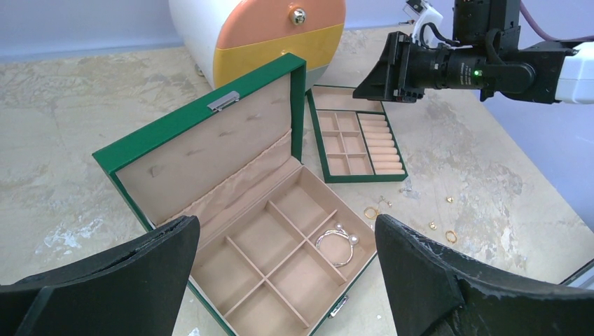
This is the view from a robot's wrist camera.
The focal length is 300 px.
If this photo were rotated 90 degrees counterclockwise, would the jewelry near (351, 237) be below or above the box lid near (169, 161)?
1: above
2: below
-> 1
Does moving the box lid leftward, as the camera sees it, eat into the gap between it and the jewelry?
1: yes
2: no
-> 2
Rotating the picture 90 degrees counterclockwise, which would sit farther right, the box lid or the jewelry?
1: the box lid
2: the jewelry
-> 2
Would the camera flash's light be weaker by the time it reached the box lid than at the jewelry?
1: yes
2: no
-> 2
